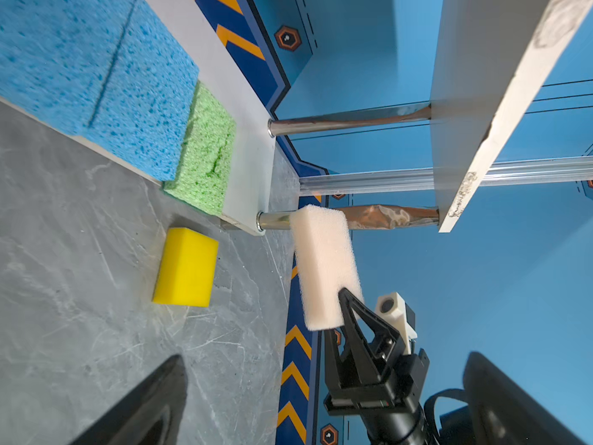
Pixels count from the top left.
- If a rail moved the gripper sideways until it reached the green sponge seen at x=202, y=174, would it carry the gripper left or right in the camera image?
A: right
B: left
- B: left
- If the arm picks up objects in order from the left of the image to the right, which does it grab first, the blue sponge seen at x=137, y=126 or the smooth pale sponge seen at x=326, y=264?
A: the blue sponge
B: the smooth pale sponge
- A: the blue sponge
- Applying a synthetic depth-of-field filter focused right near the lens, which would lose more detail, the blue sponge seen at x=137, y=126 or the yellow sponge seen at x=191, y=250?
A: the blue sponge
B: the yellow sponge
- B: the yellow sponge
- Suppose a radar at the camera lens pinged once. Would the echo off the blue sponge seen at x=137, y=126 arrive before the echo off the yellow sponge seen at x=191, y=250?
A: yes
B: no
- A: yes
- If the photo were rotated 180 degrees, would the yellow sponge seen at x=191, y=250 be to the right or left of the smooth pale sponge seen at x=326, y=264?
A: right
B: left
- A: right
